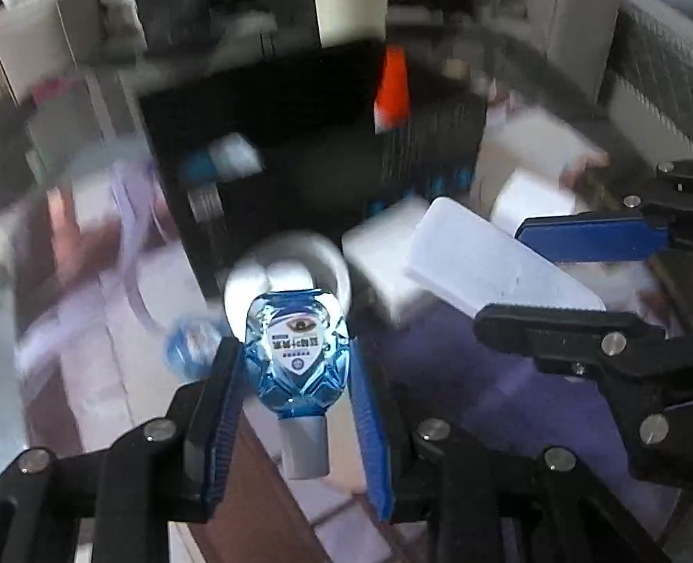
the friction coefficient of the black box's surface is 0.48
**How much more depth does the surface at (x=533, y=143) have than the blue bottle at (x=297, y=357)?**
Roughly 19 cm

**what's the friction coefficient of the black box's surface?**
it's 0.48

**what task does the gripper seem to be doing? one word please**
grasping

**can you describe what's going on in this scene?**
a gripper with blue-lined jaws has a small clear blue bottle between its fingers, held with the cap pointing down. behind it is a cluttered table with a black box, a white round container and some white blocky items, and another gripper reaches in from the right near a white rectangular object. the background is a bit blurry.

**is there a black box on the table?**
yes, there's a big black box toward the back.

